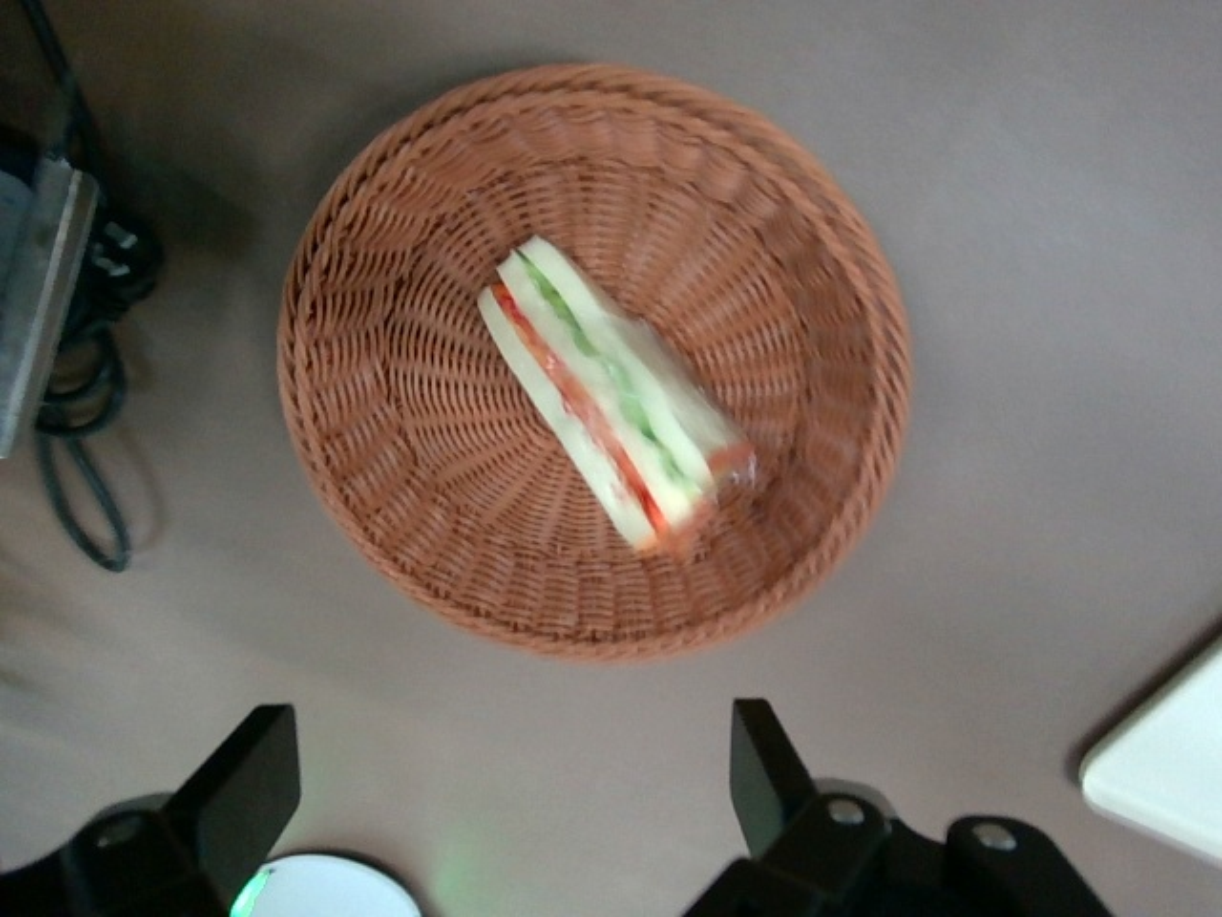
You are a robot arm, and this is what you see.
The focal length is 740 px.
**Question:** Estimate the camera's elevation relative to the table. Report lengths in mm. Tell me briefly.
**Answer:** It's 371 millimeters up.

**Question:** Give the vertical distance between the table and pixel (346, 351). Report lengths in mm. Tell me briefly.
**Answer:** Its height is 33 millimeters.

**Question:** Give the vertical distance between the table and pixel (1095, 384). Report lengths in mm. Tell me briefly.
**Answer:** Its height is 0 millimeters.

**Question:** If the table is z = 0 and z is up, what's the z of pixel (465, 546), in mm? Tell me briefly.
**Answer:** Its height is 25 millimeters.

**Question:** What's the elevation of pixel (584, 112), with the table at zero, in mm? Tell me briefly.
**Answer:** It's 49 millimeters up.

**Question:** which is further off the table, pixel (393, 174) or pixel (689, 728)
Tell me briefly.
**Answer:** It's pixel (393, 174).

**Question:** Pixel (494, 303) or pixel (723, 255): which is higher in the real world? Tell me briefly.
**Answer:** Pixel (494, 303) is higher.

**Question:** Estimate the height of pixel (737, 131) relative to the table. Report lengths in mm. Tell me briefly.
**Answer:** Its height is 56 millimeters.

